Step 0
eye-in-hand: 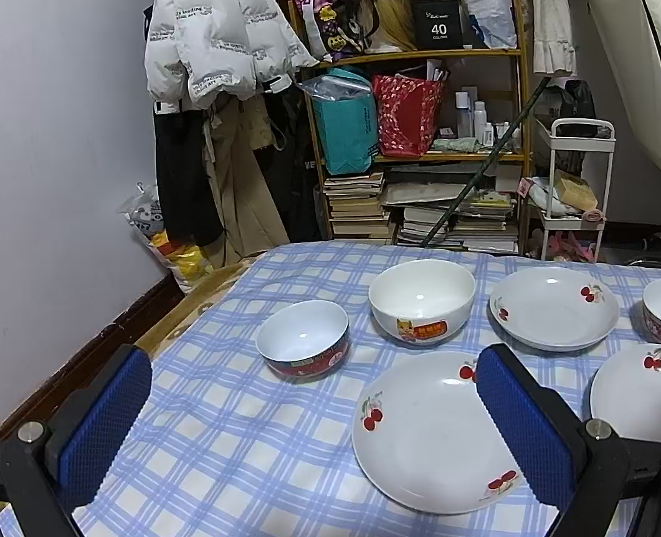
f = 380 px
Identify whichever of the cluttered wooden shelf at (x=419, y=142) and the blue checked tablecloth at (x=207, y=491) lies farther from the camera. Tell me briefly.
Probably the cluttered wooden shelf.
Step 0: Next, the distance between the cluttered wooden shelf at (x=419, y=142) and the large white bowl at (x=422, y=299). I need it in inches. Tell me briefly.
Somewhere around 29.2 inches.
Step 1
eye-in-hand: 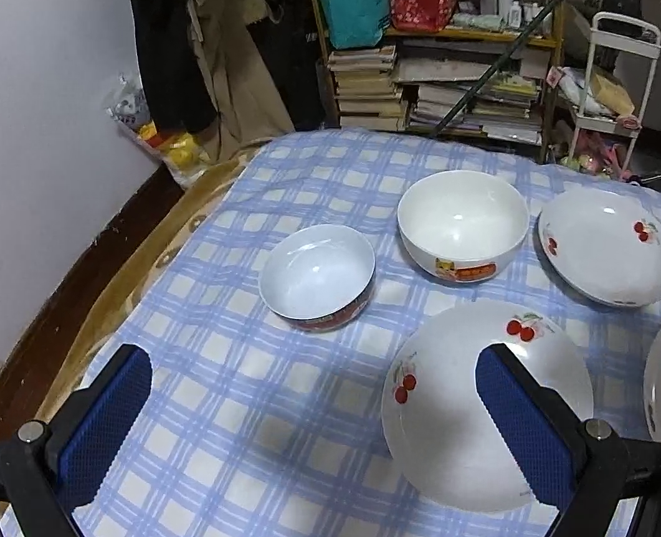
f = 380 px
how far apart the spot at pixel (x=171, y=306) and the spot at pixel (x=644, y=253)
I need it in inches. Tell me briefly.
~22.7 inches
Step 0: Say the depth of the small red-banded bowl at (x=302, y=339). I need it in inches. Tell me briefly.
It's about 19.0 inches away.
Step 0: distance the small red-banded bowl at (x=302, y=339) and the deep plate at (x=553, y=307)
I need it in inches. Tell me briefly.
Best guess: 13.8 inches.
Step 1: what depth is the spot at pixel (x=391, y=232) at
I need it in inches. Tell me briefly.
17.1 inches from the camera.
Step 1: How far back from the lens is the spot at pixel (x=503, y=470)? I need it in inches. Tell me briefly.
It's about 10.3 inches away.
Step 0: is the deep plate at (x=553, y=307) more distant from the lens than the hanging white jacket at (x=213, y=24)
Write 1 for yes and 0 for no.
0
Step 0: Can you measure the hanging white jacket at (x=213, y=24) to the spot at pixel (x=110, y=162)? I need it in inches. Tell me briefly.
It comes to 24.1 inches.
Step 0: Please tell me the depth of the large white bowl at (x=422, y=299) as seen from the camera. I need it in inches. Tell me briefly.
It's roughly 20.1 inches from the lens.
